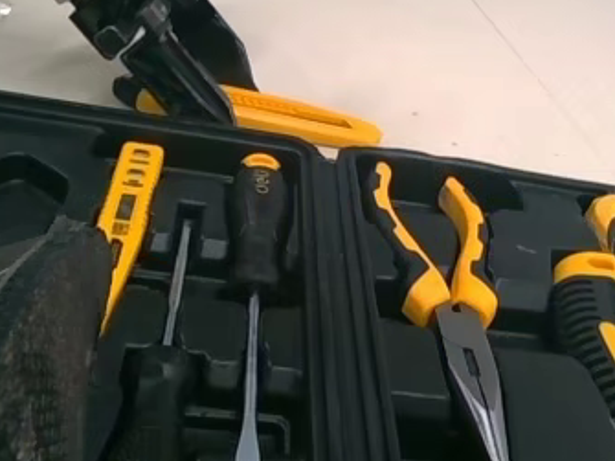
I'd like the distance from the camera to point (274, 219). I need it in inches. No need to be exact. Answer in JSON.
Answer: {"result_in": 11}
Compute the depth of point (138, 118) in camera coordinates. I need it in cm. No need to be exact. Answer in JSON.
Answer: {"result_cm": 32}
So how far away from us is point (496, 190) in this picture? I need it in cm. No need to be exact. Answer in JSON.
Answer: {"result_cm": 35}
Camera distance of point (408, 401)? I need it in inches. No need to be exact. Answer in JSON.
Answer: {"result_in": 9}
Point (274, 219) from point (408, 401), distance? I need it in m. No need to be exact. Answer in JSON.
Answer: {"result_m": 0.09}
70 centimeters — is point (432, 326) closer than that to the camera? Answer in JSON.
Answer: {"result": true}
